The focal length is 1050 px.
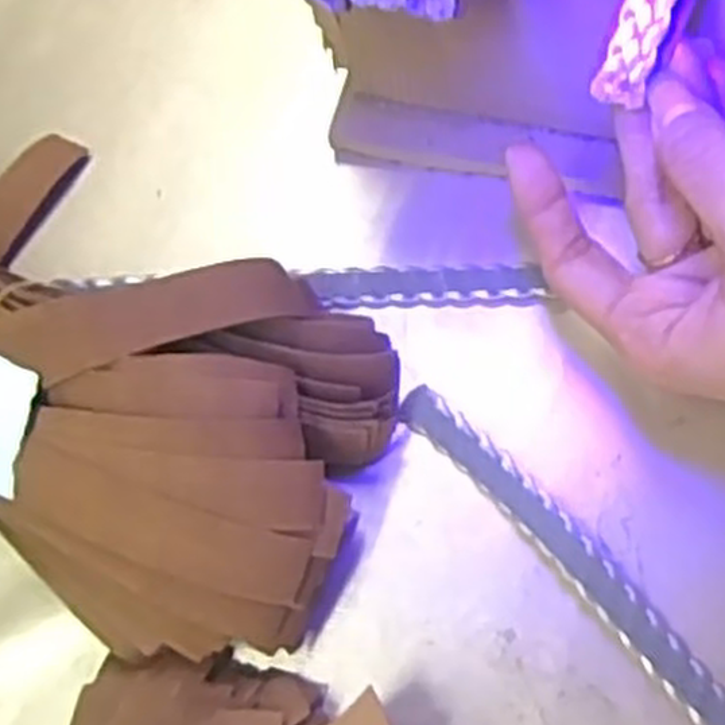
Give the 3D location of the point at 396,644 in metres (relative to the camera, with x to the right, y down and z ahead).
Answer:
(0.011, 0.084, 0.317)

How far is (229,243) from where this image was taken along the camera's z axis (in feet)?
1.188

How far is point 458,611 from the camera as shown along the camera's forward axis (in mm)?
317

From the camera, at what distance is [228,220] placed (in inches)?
14.45

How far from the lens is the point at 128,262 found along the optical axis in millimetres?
365

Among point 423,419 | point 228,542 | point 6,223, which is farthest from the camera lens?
point 6,223

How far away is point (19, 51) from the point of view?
1.324 feet

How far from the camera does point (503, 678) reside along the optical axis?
12.19 inches

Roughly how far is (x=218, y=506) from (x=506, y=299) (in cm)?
11.3

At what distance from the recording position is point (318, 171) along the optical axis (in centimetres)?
37.1

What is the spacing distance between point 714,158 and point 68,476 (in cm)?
19.7

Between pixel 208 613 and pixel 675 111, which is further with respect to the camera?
pixel 208 613

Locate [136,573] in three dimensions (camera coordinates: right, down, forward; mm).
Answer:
(-60, 58, 302)

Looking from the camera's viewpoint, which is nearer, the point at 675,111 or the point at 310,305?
the point at 675,111

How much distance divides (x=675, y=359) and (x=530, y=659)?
10.2cm

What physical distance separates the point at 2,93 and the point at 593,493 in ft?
0.835

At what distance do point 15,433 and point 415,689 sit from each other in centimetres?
13.7

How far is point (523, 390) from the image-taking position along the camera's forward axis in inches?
13.26

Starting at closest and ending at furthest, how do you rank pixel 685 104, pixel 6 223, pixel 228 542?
1. pixel 685 104
2. pixel 228 542
3. pixel 6 223

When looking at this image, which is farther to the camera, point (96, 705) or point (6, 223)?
point (6, 223)

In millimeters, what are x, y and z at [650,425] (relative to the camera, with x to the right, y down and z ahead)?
(91, 20, 323)

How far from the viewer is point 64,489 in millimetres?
310

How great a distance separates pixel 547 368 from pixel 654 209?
0.243 ft
